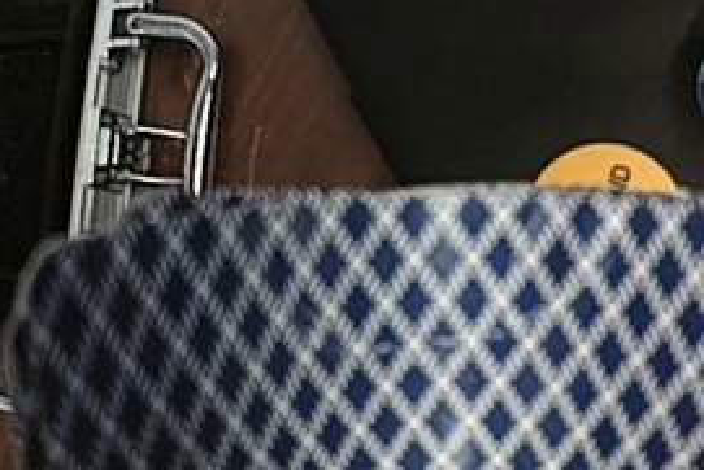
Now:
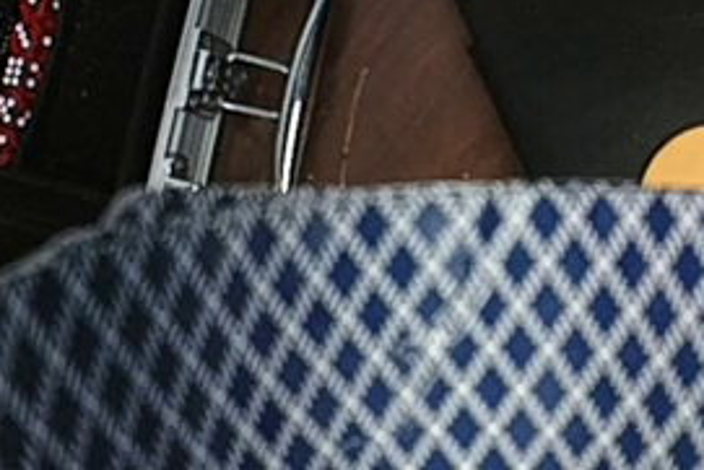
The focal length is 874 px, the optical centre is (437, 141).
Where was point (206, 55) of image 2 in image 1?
[108, 132]
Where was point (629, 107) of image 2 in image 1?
[508, 137]
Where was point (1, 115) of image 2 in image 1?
out of view
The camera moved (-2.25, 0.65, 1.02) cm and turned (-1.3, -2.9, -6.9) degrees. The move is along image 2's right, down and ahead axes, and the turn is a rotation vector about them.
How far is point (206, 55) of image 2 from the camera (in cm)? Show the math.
Same point in image 1: (108, 132)
Lens distortion: too large to triangulate
Estimated depth ≈ 29.9 cm
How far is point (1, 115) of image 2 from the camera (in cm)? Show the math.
Same point in image 1: out of view, so can't triangulate
Estimated depth ≈ 34.1 cm
